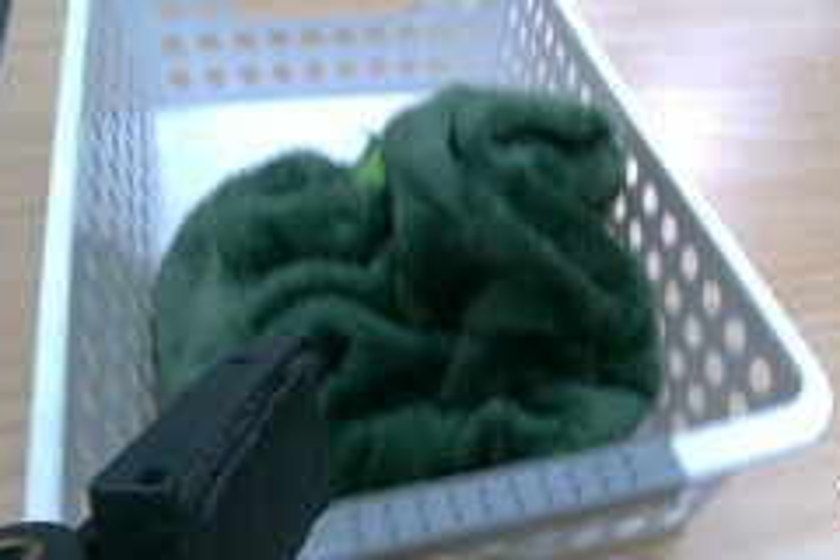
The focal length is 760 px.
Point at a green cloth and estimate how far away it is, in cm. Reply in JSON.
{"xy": [432, 257], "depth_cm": 19.7}
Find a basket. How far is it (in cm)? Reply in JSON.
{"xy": [204, 85], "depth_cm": 32.7}
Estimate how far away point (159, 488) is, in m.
0.063
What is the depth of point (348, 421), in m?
0.201
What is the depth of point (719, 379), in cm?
21.7
